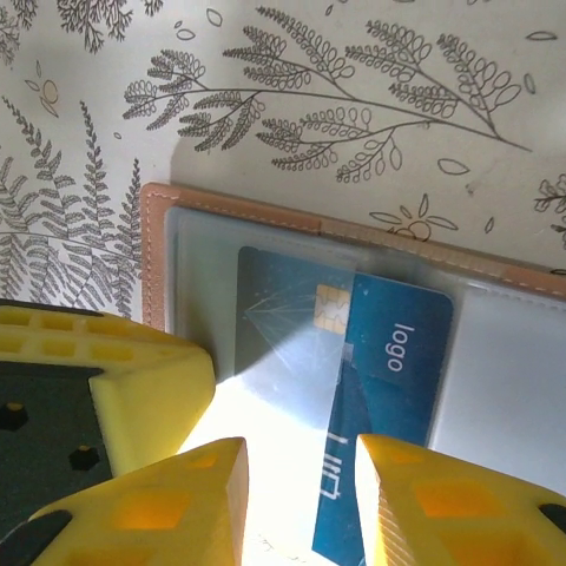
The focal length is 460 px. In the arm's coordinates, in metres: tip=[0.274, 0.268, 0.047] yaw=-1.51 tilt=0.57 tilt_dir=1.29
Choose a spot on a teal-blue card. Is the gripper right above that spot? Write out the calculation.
Teal-blue card: at (388, 366)
Where the gripper would land: (353, 403)
Offset right in the picture ≈ 0.008 m
Offset up in the picture ≈ 0.013 m
Picture right, in the arm's axes = (cos(yaw), sin(yaw)) = (cos(-1.51), sin(-1.51)) = (0.061, -0.998)
Picture up, in the arm's axes = (-sin(yaw), cos(yaw)) = (0.998, 0.061)
Move = offset right × picture right + offset up × picture up = 0.008 × (0.061, -0.998) + 0.013 × (0.998, 0.061) = (0.013, -0.007) m
Goal = tip + move = (0.274, 0.268) + (0.013, -0.007) = (0.287, 0.261) m
Distance to move = √(0.013² + (-0.007)²) = 0.015 m
Lined up (within 0.02 m)? 0.015 < 0.02, so yes
